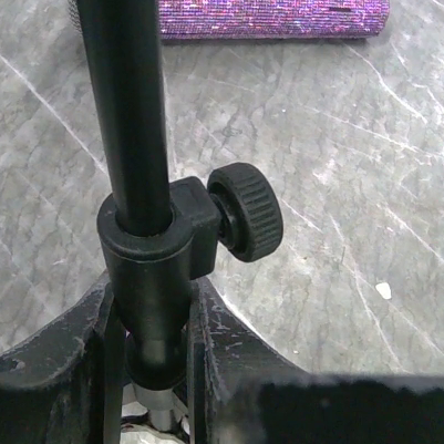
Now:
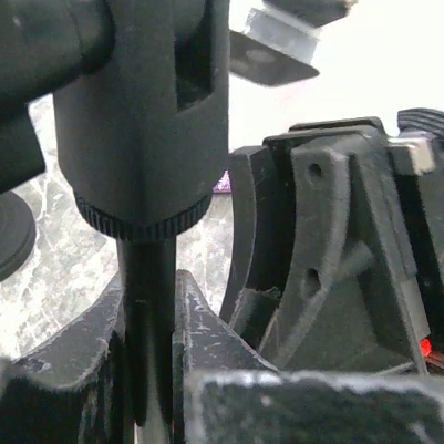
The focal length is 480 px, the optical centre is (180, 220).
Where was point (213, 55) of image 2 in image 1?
moved
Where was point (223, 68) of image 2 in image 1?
moved
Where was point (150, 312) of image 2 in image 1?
on the gripper
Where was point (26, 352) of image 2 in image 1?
out of view
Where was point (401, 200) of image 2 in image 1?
out of view
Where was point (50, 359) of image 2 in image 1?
on the gripper
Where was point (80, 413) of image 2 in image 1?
on the gripper
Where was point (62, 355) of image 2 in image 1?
on the gripper
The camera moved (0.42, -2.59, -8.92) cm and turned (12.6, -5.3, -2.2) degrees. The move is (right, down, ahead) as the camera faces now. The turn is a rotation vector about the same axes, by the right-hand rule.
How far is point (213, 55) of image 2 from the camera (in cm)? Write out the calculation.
In image 1: it moved, so can't triangulate
Depth ≈ 7.7 cm
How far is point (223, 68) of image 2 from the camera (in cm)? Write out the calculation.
In image 1: it moved, so can't triangulate
Depth ≈ 8.0 cm
